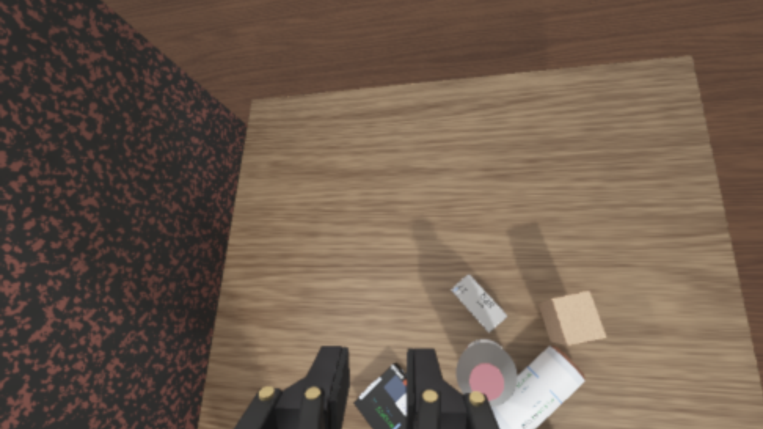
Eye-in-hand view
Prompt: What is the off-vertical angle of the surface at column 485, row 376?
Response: approx. 89 degrees

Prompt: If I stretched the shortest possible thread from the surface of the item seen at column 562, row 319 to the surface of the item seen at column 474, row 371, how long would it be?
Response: approx. 0.060 meters

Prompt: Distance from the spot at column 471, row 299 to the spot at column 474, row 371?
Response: approx. 0.168 meters

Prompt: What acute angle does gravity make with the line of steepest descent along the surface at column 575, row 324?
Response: approx. 90 degrees

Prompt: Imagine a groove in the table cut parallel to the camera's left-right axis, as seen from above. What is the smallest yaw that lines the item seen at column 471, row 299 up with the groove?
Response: approx. 51 degrees

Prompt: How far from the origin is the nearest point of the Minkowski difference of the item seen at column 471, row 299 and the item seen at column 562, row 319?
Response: approx. 0.047 meters

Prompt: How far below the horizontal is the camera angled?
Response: approx. 67 degrees

